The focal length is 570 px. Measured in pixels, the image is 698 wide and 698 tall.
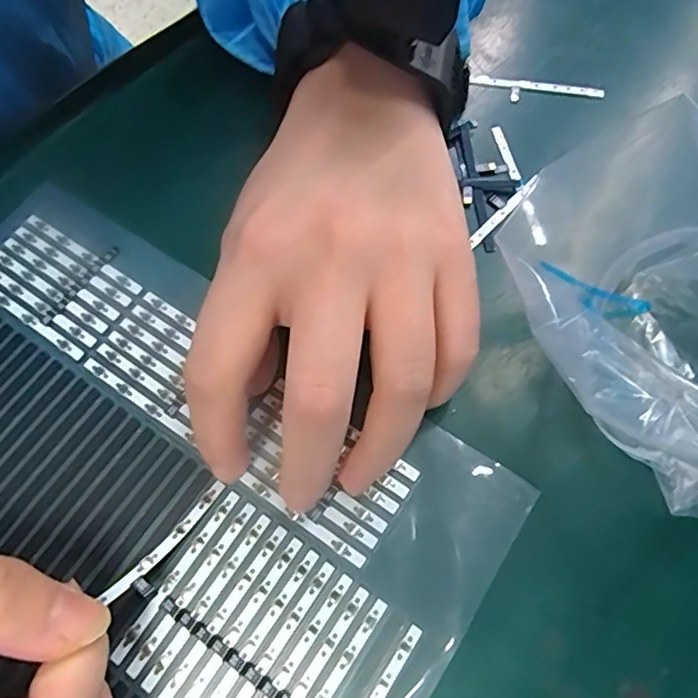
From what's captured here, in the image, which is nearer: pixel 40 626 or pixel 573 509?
pixel 40 626

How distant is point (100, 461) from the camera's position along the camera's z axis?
20.2 centimetres

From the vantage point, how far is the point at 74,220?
0.762 ft

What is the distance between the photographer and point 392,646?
0.17 metres

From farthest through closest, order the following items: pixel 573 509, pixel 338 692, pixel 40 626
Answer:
pixel 573 509
pixel 338 692
pixel 40 626

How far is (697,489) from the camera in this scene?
0.18m

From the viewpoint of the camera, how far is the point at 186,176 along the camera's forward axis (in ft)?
0.83

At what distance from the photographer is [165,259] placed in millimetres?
227

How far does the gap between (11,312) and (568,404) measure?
21.3 cm

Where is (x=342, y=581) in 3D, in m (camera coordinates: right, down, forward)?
(-0.002, 0.074, 0.181)

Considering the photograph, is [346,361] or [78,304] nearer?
[346,361]

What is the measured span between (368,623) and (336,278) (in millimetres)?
107

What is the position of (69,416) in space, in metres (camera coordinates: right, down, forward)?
(-0.101, 0.025, 0.208)

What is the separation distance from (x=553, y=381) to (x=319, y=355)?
3.91 inches

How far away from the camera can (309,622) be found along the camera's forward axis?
0.18 m

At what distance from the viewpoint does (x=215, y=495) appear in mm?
193

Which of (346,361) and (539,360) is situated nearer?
(346,361)

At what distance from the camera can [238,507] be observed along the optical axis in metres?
0.19

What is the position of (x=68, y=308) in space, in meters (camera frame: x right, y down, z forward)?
(-0.107, -0.016, 0.220)

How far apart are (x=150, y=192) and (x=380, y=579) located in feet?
0.62

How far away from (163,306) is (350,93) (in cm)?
10.4

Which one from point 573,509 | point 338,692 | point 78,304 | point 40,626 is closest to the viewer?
point 40,626

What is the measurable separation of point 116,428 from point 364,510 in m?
0.09
